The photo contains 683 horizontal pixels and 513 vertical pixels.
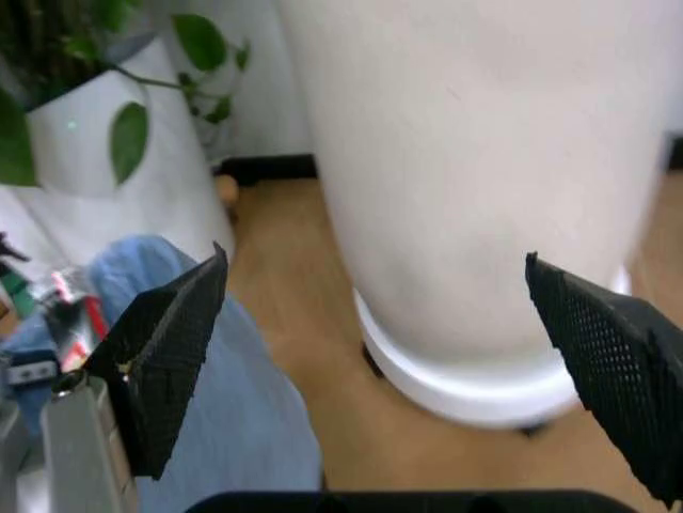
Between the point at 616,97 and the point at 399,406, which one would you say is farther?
the point at 399,406

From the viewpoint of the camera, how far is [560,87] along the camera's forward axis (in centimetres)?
23.9

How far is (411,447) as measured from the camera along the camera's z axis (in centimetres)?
52.3

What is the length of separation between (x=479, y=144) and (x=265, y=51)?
0.822 m

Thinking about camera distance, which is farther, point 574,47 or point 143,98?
point 143,98

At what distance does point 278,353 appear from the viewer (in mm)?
696

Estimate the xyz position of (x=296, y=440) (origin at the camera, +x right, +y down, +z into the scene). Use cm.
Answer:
(-3.1, 9.7, 25.0)

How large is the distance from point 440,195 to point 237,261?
0.723 m

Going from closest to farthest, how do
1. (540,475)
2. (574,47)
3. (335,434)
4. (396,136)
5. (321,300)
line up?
(574,47)
(396,136)
(540,475)
(335,434)
(321,300)

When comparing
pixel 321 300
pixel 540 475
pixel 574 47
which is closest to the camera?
pixel 574 47

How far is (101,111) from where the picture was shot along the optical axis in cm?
59.9

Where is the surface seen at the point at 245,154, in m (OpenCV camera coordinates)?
(-0.310, -0.266, 1.147)

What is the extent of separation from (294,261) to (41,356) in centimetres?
60.6

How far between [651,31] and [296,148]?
90.4 centimetres

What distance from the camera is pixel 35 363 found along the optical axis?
10.60 inches

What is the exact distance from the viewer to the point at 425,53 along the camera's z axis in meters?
0.246

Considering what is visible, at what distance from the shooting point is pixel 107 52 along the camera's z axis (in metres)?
0.610

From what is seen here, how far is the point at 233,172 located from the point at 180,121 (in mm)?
433

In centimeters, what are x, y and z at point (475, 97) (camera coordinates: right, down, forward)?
(9.9, -8.9, 25.0)

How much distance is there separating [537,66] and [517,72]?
0.042ft

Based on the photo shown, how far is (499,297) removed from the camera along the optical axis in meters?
0.341

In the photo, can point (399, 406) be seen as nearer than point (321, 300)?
Yes

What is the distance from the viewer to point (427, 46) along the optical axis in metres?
0.243
